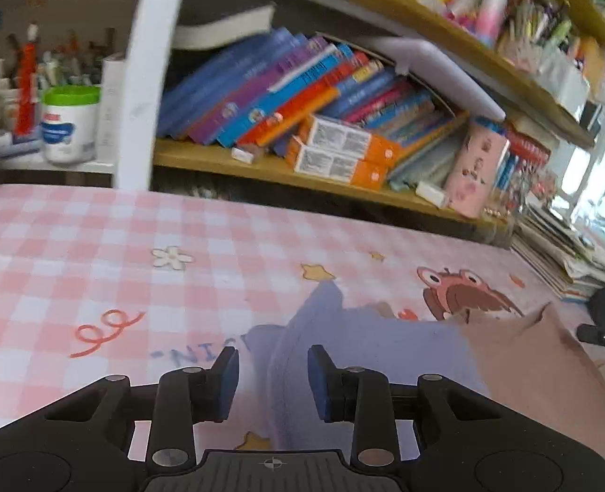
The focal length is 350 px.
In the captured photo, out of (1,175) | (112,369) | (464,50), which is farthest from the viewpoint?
(464,50)

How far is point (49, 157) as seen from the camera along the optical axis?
37.0 centimetres

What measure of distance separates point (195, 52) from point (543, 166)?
2.570ft

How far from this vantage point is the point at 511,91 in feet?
1.916

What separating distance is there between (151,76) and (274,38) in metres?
0.189

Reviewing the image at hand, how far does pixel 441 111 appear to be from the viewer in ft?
1.826

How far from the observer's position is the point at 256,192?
1.649 ft

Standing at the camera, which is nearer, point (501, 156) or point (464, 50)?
point (464, 50)

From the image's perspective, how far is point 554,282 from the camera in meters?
0.549

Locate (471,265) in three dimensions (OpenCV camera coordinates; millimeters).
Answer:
(262, 26, 501)

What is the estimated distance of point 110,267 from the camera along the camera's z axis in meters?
0.254

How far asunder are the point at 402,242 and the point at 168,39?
393mm

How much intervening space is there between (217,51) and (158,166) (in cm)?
17.8

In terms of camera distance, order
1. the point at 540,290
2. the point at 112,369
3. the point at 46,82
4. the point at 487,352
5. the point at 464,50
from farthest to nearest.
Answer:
the point at 540,290 → the point at 464,50 → the point at 46,82 → the point at 487,352 → the point at 112,369

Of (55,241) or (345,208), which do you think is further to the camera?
(345,208)

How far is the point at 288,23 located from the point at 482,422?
560mm

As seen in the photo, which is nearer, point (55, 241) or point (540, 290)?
point (55, 241)

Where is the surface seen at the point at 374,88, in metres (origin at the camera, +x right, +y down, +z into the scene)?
(0.113, -0.243, 0.498)

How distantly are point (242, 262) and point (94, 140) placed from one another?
0.286 metres

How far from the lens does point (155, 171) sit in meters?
0.423

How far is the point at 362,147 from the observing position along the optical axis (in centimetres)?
48.1

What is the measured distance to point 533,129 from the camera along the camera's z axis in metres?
0.630

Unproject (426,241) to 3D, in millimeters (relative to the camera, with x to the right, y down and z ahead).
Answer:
(192, -9, 520)
